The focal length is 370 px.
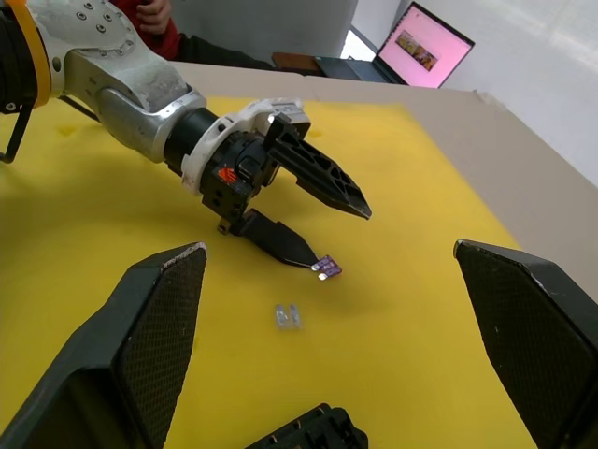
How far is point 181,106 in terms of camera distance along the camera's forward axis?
0.816ft

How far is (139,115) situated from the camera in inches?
9.43

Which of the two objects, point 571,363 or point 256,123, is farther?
point 256,123

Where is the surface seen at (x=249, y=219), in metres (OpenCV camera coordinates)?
(-0.040, -0.004, 0.296)

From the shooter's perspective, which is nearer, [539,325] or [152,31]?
[539,325]

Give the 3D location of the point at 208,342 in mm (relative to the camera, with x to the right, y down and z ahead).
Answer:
(-56, 73, 228)

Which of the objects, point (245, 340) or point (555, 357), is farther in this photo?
point (245, 340)

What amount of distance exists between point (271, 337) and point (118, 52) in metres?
0.21

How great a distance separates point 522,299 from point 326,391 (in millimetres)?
175

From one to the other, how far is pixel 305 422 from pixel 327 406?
0.02 m

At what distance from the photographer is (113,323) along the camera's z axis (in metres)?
0.06

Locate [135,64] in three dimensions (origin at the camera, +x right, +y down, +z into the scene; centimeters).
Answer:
(-11.0, -10.8, 24.5)

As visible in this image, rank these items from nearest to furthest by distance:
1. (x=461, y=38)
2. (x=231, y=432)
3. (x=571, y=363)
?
(x=571, y=363)
(x=231, y=432)
(x=461, y=38)

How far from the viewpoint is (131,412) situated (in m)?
0.06

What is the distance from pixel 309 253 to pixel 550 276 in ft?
0.74

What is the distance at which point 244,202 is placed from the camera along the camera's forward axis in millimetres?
244

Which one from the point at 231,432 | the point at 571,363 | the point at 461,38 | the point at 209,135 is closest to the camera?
the point at 571,363

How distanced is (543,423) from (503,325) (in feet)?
0.06

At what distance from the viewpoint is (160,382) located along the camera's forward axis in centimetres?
7.0

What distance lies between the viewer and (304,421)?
197 millimetres

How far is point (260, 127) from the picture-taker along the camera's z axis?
0.28 meters

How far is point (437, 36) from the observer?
111.9 cm
